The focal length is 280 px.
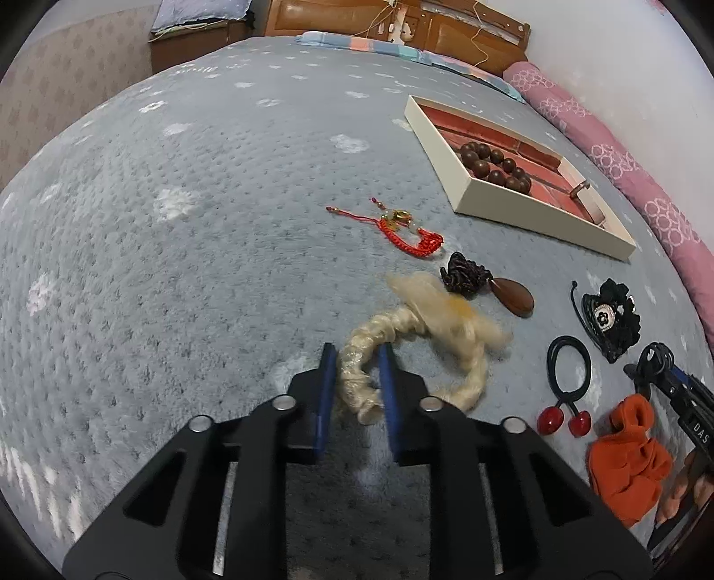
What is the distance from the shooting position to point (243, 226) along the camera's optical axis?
0.158m

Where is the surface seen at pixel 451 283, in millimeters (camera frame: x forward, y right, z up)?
(159, 57, 1)

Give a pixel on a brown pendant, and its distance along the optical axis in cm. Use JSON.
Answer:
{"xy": [515, 297], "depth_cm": 16.1}

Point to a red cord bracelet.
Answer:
(402, 228)

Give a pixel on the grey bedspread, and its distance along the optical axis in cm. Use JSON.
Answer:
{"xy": [179, 268], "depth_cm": 12.9}

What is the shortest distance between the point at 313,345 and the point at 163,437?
0.268ft

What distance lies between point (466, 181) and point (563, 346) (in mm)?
142

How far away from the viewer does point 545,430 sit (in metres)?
0.107

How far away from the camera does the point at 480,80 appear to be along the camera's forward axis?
1.087 m

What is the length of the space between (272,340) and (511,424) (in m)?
0.102

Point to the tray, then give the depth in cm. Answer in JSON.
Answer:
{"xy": [464, 196], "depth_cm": 19.6}

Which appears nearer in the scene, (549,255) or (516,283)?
(516,283)

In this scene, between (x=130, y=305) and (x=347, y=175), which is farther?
(x=347, y=175)

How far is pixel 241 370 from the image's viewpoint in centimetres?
10.8

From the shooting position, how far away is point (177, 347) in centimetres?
10.4

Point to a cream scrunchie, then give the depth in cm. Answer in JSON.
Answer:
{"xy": [415, 339], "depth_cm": 13.7}

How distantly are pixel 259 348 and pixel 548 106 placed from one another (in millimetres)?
1624

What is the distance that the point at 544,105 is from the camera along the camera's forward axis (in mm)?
968

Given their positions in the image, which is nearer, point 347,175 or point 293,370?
point 293,370

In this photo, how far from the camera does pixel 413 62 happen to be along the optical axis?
100.3cm

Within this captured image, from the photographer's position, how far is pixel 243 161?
20.1 cm

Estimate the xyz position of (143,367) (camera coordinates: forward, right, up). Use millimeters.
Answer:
(93, -97, -38)
